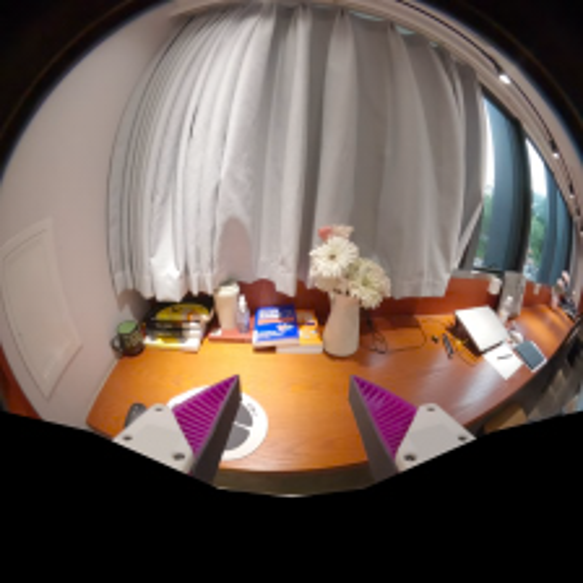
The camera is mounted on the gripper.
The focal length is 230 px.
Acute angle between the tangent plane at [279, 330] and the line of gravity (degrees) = 83
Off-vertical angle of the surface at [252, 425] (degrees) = 89
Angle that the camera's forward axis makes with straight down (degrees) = 64
